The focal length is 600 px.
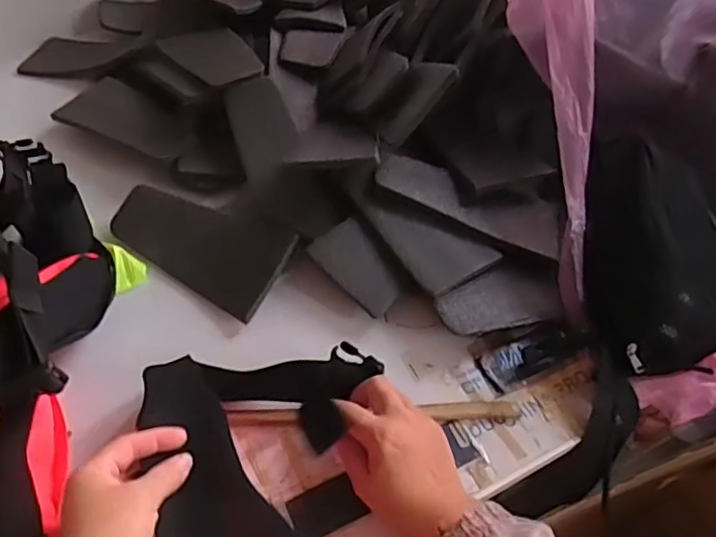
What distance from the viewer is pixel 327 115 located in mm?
745

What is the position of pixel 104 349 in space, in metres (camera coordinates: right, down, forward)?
(-0.243, 0.077, 0.566)

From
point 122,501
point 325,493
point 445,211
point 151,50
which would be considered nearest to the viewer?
point 122,501

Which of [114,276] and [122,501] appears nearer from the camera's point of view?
[122,501]

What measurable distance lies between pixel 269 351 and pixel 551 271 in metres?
0.294

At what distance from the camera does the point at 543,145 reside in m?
0.746

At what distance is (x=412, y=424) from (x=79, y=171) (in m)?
0.521

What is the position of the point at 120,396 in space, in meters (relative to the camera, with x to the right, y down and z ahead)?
(-0.219, 0.118, 0.546)

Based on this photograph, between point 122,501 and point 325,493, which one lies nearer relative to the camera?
point 122,501

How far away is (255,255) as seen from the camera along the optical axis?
629 mm

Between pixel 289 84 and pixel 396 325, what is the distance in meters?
0.369

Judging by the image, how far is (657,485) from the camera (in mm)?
1031

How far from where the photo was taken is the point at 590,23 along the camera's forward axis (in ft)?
2.094

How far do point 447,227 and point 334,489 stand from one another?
284 mm

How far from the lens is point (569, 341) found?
57.4 centimetres

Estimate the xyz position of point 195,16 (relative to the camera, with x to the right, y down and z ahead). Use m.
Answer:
(-0.243, -0.377, 0.892)

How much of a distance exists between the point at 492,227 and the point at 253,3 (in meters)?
0.528

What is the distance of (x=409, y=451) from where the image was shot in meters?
0.457

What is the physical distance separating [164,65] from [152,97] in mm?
55

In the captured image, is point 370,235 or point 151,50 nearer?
point 370,235

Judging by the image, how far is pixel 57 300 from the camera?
1.767 ft

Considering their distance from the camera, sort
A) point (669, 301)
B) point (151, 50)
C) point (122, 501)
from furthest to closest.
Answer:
point (151, 50) → point (669, 301) → point (122, 501)

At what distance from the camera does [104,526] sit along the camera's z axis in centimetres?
36.4
